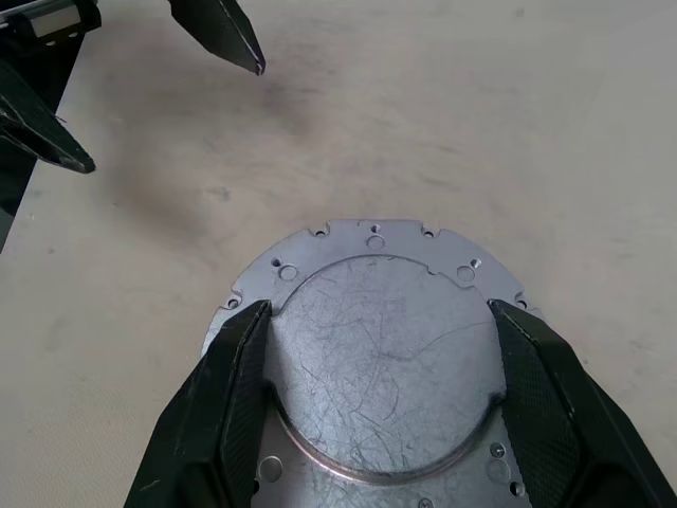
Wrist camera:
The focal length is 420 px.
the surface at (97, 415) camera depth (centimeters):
13
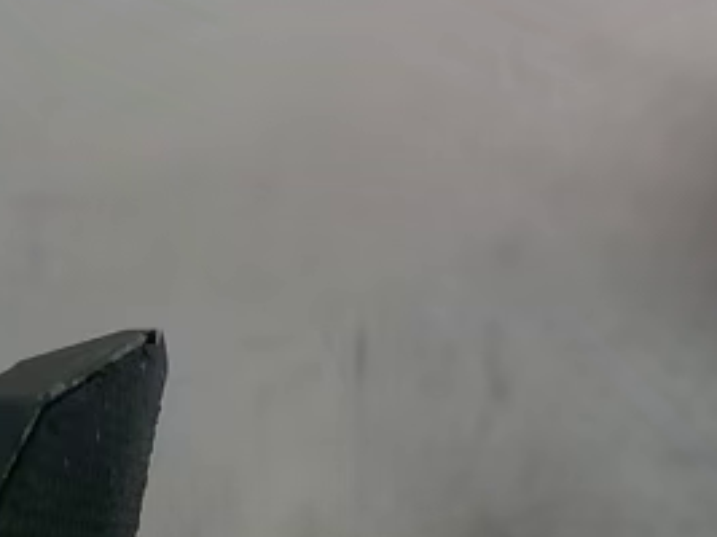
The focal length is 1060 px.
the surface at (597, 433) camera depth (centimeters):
17
